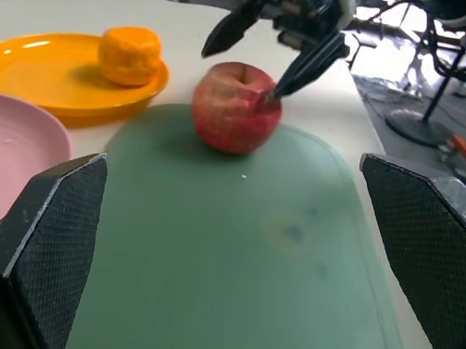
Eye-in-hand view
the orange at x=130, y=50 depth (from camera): 36.6 centimeters
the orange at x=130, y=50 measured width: 6.4 centimeters
